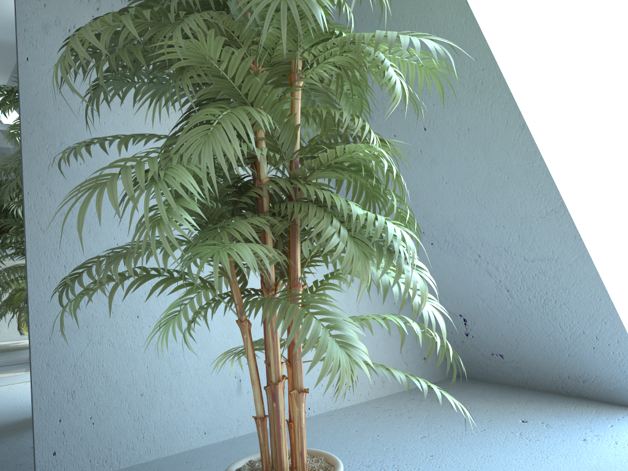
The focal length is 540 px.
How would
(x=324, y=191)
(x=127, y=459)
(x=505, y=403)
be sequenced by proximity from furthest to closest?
(x=505, y=403)
(x=127, y=459)
(x=324, y=191)

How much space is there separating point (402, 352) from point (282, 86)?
1.98 m

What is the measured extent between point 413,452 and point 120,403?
113 cm

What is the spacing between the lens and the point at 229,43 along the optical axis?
1202 mm

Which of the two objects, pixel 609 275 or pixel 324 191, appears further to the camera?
pixel 609 275

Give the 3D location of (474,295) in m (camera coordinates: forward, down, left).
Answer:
(2.62, 0.29, -0.78)

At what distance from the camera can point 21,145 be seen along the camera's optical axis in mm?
1947

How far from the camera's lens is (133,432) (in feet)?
6.90

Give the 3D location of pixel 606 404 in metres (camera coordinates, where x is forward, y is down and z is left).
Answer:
(2.48, 0.77, -1.33)

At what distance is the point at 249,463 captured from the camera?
4.45 feet

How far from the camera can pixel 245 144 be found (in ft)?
3.73

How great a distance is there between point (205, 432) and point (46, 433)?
2.02 feet

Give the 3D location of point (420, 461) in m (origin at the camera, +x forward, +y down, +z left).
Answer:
(1.95, 0.81, -0.38)

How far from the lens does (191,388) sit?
2253 millimetres

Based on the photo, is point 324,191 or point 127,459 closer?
point 324,191

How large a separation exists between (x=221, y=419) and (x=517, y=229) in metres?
1.47

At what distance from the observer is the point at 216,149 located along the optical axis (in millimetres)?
983

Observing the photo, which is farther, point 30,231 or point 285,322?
point 30,231

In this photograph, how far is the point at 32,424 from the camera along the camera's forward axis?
6.29ft

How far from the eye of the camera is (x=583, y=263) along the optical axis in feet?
6.82

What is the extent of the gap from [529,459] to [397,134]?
132cm

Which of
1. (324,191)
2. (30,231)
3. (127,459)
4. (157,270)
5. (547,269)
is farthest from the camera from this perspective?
(547,269)

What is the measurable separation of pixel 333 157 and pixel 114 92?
602mm
